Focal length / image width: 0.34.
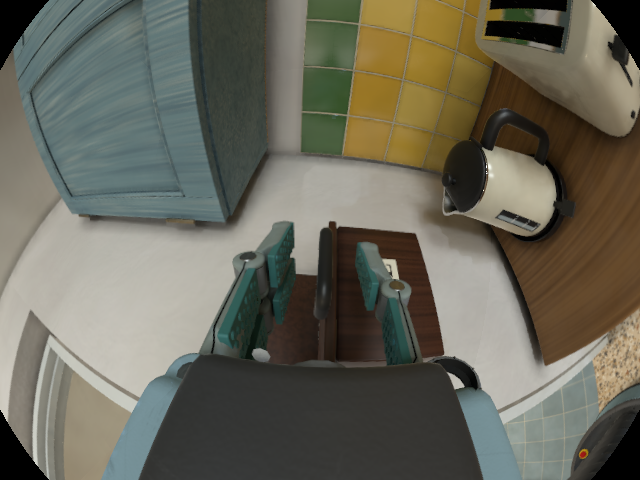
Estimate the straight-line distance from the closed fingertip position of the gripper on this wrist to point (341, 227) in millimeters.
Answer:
124

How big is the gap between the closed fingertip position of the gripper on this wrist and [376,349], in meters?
0.090

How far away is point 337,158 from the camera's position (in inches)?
24.02

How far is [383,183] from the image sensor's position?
1.770 ft

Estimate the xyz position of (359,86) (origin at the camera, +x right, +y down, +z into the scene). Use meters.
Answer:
(0.097, -0.378, 0.439)

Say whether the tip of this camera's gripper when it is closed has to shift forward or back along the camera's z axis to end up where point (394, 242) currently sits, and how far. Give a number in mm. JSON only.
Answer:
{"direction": "forward", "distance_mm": 108}

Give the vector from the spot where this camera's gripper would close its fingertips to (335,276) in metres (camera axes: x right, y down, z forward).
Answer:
(0.011, 0.018, 0.069)

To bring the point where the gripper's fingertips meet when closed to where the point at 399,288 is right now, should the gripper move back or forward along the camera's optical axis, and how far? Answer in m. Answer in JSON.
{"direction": "back", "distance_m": 0.038}

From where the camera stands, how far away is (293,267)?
0.476 feet

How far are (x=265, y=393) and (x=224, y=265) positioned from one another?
1.188 feet

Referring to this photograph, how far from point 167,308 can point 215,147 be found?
10.26 inches

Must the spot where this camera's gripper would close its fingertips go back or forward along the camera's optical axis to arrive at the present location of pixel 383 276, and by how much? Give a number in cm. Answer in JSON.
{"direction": "back", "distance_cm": 2.7}

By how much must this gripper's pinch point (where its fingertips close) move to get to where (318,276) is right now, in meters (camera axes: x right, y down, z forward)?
(-0.004, 0.011, 0.029)

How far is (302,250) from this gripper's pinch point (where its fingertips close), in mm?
247

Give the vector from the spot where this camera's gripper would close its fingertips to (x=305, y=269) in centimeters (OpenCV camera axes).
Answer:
(-2.7, 3.2, 21.9)

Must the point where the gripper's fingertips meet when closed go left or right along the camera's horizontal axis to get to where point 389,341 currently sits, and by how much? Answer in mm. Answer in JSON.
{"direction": "right", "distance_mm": 25}

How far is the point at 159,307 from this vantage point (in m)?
0.276

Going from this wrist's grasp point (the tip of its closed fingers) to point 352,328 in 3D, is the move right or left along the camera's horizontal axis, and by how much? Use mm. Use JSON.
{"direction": "right", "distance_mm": 24}

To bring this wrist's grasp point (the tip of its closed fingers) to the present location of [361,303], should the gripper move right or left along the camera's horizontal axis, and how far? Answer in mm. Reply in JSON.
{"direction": "right", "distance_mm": 34}

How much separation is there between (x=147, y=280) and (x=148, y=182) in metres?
0.177
